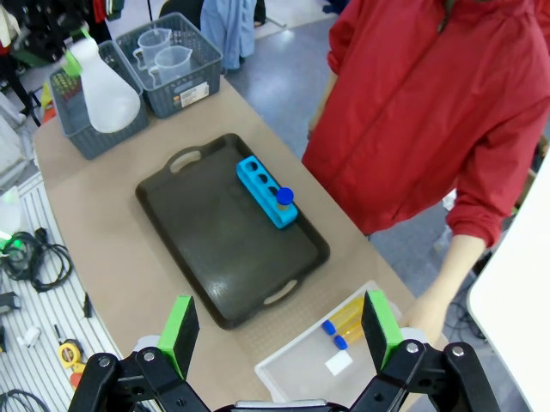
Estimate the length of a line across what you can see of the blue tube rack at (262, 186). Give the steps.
True size ≈ 17.3 cm
Opposite edges: (242, 160), (290, 222)
Size in the image = √((290 − 242)² + (222 − 160)²) = 78 px
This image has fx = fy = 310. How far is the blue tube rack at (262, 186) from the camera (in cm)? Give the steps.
Depth = focal length × true size / size in the image = 310 × 17.3 / 78 = 68.8 cm
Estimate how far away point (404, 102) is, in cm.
51.0
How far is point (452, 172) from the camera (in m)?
0.539
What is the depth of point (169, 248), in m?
0.625
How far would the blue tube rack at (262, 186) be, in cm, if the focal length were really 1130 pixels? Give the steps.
Depth = focal length × true size / size in the image = 1130 × 17.3 / 78 = 250.6 cm
